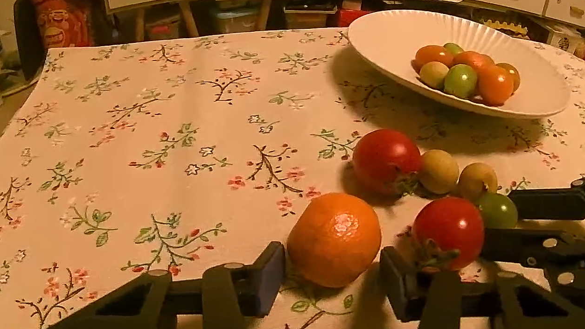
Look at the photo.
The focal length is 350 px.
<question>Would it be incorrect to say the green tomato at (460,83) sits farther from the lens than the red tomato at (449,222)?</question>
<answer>no</answer>
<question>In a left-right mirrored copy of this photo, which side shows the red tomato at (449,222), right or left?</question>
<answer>left</answer>
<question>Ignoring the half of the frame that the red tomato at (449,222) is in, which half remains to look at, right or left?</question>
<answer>left</answer>
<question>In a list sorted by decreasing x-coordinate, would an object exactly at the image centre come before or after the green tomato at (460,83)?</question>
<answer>after</answer>
